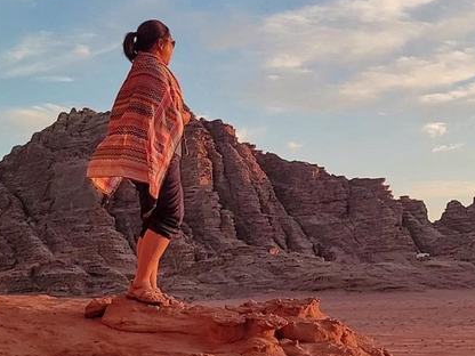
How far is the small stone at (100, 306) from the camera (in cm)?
394.5
